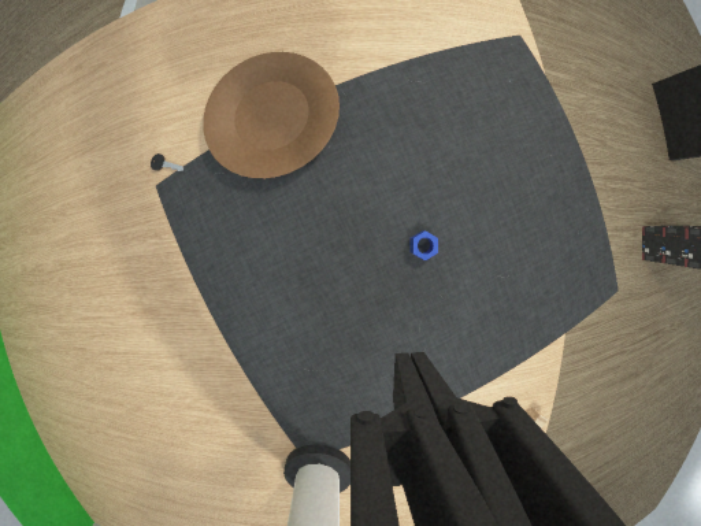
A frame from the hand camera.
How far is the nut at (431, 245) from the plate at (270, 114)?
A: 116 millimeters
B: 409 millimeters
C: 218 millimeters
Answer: C: 218 millimeters
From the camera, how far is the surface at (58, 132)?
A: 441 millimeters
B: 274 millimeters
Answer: B: 274 millimeters
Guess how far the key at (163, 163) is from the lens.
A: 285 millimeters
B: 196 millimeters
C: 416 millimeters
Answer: A: 285 millimeters
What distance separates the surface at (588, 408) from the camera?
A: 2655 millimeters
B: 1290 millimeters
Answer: B: 1290 millimeters
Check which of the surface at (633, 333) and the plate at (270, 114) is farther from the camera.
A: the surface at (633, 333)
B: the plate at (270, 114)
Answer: A: the surface at (633, 333)
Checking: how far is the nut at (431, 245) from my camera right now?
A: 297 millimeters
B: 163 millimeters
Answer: A: 297 millimeters
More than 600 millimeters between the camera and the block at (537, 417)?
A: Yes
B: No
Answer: B: No
